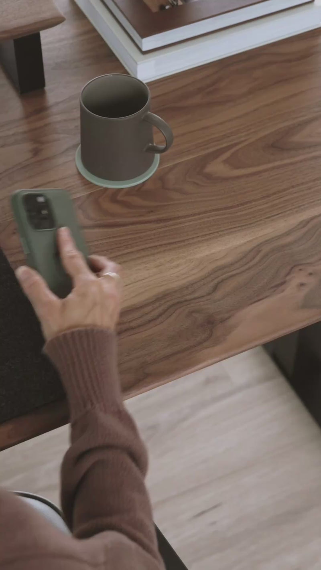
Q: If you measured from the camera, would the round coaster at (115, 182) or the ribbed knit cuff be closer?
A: The ribbed knit cuff is nearer.
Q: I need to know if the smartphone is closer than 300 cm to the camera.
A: yes
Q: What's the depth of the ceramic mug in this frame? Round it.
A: About 118 cm from the camera.
